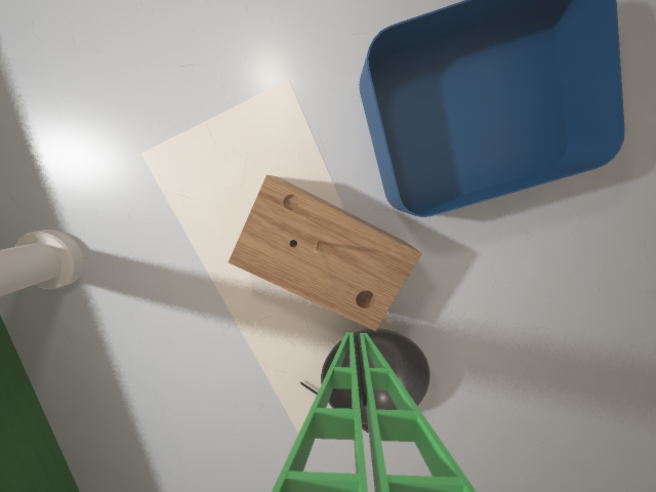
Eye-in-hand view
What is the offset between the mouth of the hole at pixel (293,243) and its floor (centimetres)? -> 1.8 centimeters
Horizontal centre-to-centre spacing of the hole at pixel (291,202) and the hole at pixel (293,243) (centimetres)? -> 5.1 centimeters
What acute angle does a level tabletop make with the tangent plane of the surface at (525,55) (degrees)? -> 0°
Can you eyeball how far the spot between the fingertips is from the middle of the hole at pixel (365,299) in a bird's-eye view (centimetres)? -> 7.7 centimeters
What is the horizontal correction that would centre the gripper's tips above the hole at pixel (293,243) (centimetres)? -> 5.9 centimeters
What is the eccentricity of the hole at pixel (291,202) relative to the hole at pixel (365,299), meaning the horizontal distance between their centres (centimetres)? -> 15.8 centimeters
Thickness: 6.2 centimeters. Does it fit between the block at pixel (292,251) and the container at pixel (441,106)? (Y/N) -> N
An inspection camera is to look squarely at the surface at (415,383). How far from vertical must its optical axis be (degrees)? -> 60°
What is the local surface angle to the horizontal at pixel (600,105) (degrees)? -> 90°
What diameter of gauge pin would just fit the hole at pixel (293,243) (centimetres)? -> 1.0 centimeters
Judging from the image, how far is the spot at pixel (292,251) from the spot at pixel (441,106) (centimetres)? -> 28.6 centimeters
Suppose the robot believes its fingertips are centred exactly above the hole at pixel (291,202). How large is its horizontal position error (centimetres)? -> 8.3 centimeters
